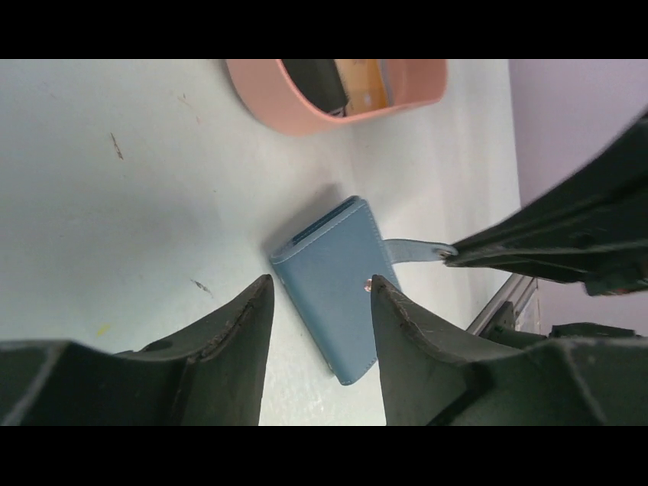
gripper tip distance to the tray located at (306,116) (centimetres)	8.1
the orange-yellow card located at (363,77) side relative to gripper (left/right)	right
